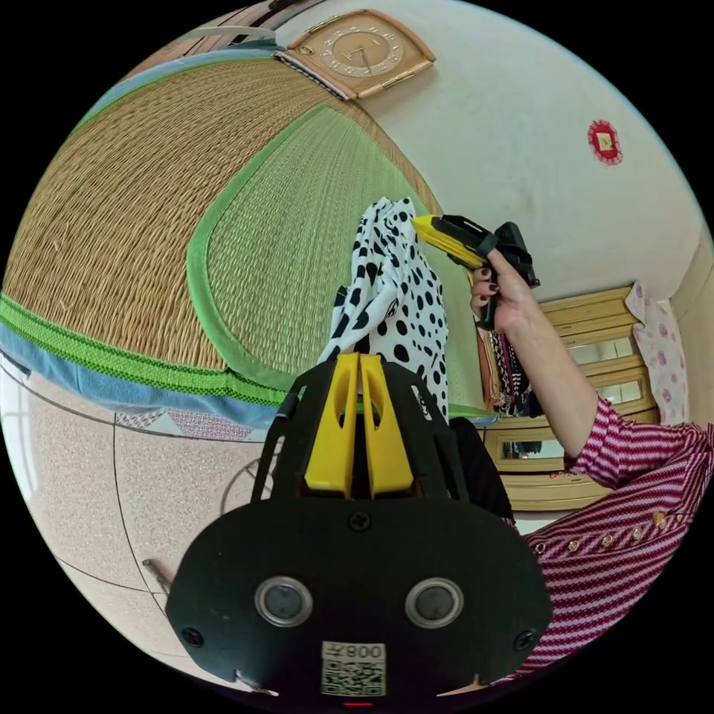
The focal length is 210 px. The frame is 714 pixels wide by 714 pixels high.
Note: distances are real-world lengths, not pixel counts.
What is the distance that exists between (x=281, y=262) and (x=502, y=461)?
2.503 meters

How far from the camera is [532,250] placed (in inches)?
47.18

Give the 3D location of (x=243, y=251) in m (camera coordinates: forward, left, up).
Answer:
(0.169, 0.115, 0.109)

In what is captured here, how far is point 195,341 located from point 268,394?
3.06 inches

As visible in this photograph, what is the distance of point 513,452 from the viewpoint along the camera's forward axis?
68.00 inches

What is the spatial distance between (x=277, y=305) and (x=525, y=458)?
250.4cm

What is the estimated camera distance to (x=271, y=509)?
0.159 ft

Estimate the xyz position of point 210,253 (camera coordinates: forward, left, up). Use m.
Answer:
(0.143, 0.136, 0.098)

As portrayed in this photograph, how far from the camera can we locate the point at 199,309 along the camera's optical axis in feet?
0.438

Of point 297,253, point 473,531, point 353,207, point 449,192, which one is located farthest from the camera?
point 449,192

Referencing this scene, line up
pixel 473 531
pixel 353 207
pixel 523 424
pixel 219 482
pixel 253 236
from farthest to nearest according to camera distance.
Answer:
1. pixel 523 424
2. pixel 219 482
3. pixel 353 207
4. pixel 253 236
5. pixel 473 531

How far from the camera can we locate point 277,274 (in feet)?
0.659

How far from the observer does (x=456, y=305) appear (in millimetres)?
847

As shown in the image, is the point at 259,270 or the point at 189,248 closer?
the point at 189,248

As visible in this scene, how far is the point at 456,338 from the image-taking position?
0.737 metres

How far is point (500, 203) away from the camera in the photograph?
923 mm

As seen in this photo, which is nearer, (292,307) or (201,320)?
(201,320)

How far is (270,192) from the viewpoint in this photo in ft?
0.657

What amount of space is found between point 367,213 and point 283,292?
276 mm

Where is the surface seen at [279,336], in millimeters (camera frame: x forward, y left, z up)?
(192, 79, 25)

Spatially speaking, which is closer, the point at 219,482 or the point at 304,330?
the point at 304,330

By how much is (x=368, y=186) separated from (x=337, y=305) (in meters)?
0.411

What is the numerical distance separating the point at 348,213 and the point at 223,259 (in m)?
0.273
